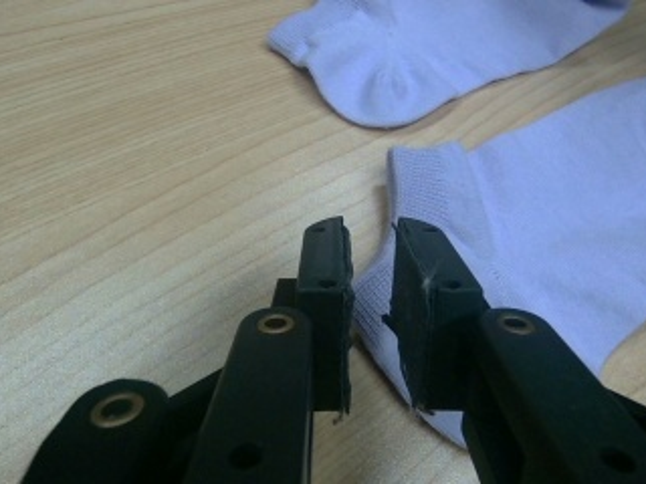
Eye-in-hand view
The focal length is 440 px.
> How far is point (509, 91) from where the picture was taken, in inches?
7.4 in
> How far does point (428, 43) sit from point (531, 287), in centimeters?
11.9 cm
